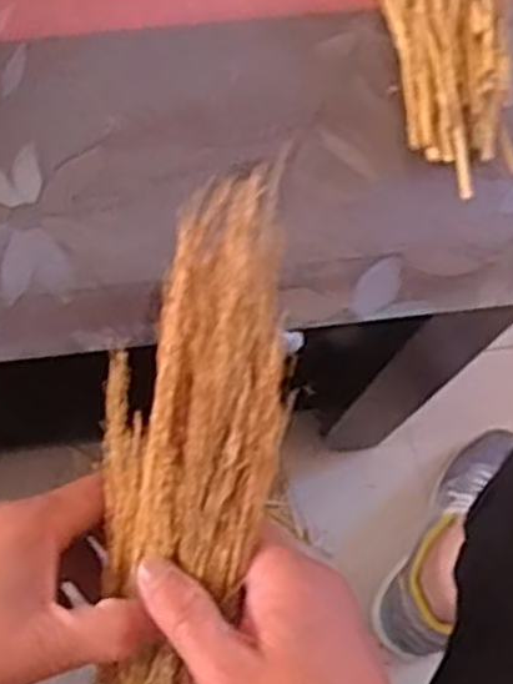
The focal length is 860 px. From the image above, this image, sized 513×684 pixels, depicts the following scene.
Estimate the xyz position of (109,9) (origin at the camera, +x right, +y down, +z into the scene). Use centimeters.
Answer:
(-8.7, -19.4, 49.9)

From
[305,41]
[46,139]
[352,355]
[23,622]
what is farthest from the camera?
[352,355]

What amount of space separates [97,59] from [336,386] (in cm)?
44.9

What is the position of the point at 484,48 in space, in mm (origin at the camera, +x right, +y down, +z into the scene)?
(119, -156, 485)

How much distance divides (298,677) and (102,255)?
0.765 ft

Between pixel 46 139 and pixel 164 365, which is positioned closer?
pixel 164 365

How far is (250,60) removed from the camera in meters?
0.493

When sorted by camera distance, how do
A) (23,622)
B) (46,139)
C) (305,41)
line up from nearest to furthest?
(23,622) → (46,139) → (305,41)

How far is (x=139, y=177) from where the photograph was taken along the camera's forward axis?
1.509 ft

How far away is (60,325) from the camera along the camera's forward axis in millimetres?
424

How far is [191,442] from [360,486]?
0.600 metres

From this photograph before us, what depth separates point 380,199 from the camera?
18.90 inches

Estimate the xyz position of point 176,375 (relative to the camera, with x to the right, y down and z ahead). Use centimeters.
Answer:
(-3.2, 1.3, 33.3)

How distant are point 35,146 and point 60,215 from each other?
4.2 cm

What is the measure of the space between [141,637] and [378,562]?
0.587 metres

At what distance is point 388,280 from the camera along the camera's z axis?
0.461 meters

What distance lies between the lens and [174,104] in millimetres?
476

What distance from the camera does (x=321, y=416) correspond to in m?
0.842

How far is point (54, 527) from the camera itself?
1.092 feet

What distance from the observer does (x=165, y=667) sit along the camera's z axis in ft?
1.097

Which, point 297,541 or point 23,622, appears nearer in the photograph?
point 23,622

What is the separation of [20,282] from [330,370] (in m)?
0.466

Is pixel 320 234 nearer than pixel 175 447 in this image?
No
